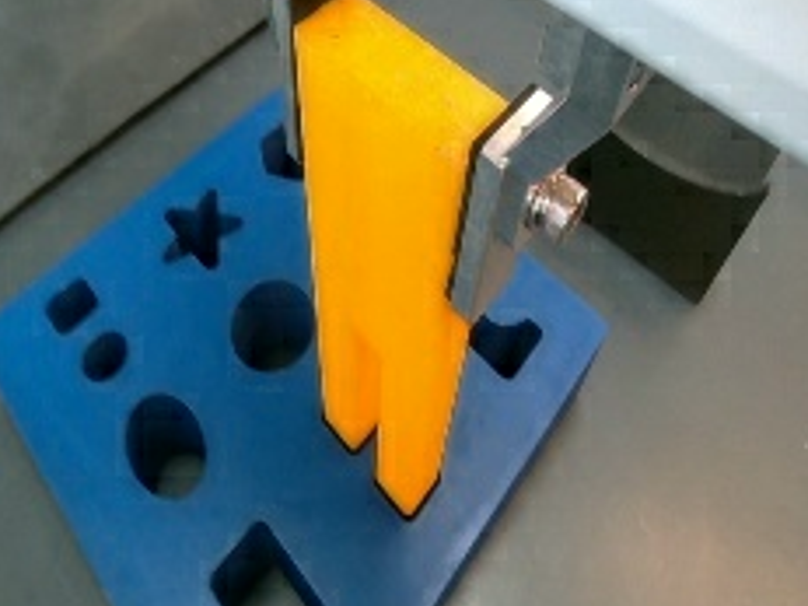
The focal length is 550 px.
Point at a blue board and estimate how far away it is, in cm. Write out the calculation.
Position in the image: (183, 331)
Opposite edges: (26, 291), (460, 567)
Apparent size = √((460 - 26)² + (567 - 291)²) = 514 px
Actual size ≈ 24.0 cm
Depth = focal length × actual size / apparent size = 550 × 24.0 / 514 = 25.7 cm
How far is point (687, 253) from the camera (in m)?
0.329
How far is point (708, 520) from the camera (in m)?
0.279
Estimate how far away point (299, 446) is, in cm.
24.7
